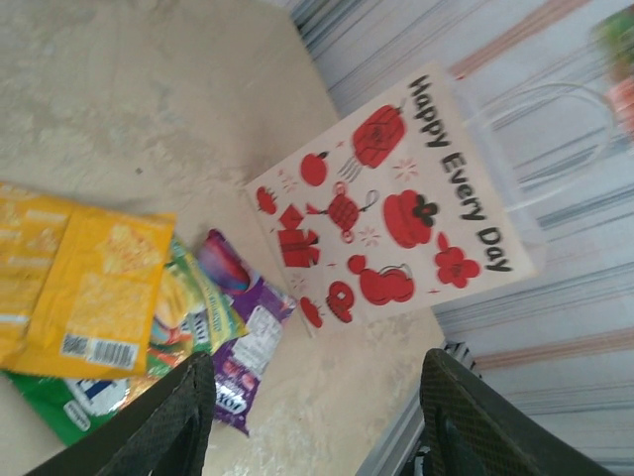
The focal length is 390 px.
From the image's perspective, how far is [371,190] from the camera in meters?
0.386

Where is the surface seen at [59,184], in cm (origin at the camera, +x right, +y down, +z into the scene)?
(-21.9, -4.4, 33.1)

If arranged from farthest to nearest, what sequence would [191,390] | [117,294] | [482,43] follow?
[482,43] → [117,294] → [191,390]

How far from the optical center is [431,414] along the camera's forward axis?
3.39 inches

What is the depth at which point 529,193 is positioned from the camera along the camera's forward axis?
2.145ft

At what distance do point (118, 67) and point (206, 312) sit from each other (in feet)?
0.948

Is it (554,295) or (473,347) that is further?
(473,347)

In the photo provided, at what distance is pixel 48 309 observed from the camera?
0.256 m

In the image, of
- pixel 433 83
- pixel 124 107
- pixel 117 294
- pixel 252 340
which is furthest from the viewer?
pixel 124 107

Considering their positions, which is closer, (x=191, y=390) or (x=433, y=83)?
(x=191, y=390)

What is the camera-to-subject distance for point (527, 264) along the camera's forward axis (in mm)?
323

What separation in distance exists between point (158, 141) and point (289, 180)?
0.150m

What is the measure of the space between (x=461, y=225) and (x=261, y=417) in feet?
0.892

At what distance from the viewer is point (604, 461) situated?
2.266 ft

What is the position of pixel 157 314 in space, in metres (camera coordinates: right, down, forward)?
(-0.124, 0.063, 0.307)

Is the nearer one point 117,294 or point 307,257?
point 117,294

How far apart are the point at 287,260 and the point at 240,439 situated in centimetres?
20.0

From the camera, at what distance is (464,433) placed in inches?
2.82

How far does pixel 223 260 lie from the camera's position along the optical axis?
1.291 ft

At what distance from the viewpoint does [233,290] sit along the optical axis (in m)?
0.383

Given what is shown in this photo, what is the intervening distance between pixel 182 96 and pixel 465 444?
1.597ft

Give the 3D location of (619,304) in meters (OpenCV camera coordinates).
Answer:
(0.497, 0.113, 0.619)

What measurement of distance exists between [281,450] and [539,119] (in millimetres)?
614
